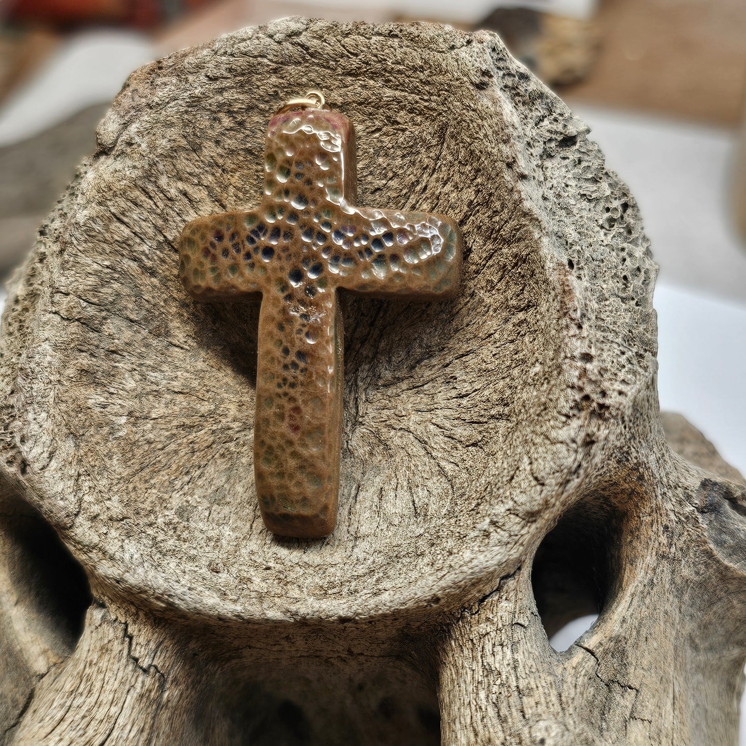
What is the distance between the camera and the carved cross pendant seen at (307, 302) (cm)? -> 11.3 cm
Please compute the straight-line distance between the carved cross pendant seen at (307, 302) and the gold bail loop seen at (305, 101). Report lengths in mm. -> 20 mm
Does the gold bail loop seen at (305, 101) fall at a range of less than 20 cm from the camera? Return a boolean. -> true
